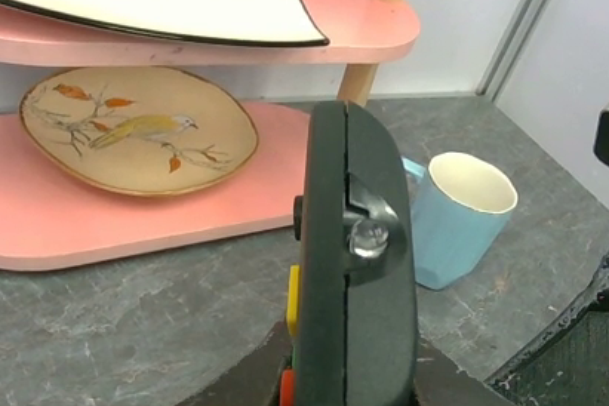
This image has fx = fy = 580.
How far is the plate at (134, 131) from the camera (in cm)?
48.7
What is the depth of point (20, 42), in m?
0.309
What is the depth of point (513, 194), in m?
0.509
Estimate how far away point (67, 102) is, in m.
0.522
